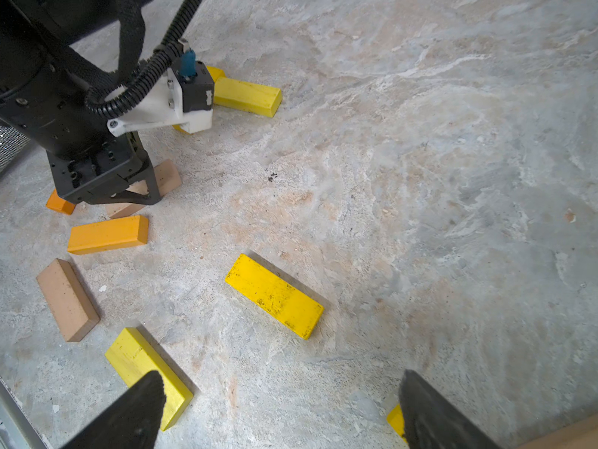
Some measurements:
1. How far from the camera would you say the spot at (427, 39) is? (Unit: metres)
0.325 metres from the camera.
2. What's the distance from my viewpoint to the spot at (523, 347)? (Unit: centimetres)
Roughly 20.1 centimetres from the viewpoint.
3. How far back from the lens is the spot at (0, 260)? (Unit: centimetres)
Approximately 29.3 centimetres.
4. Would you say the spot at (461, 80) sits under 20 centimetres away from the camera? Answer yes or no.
no
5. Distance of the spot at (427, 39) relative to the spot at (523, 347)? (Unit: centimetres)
It comes to 31.5 centimetres.
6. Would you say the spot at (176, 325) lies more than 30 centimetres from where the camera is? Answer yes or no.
no
